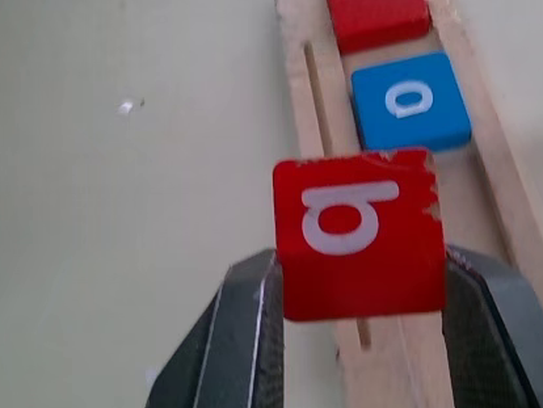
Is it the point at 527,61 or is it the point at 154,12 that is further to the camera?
the point at 154,12

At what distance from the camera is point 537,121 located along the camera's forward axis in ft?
0.50

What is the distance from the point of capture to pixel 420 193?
97 mm

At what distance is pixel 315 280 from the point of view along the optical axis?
3.74 inches

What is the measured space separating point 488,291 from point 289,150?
0.10 meters

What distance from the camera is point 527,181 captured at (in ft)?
0.48

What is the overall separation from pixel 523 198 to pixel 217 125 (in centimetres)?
10.3

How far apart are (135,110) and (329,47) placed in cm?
7.4

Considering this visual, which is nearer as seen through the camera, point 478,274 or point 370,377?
point 478,274

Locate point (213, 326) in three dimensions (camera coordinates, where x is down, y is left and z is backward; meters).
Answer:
(0.017, 0.008, -0.072)

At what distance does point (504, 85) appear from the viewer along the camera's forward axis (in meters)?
0.16

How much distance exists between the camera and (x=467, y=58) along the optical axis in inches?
6.53

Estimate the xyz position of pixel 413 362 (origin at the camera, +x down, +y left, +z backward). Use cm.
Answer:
(4.1, -3.7, -12.9)

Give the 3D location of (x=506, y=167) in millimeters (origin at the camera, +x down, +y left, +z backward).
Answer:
(-11, -68, -145)

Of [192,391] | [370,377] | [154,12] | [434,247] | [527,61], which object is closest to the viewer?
[192,391]

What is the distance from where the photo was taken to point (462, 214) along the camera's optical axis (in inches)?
5.70

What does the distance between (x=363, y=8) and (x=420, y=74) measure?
1.34 inches

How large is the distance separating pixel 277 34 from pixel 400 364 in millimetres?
127

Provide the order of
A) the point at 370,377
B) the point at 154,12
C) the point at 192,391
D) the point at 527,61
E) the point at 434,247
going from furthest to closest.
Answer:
the point at 154,12 > the point at 527,61 > the point at 370,377 > the point at 434,247 > the point at 192,391

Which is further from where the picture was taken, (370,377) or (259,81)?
(259,81)

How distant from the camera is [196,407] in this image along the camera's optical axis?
0.06 meters

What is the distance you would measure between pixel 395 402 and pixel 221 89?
4.79 inches

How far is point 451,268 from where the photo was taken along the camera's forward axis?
0.09 metres
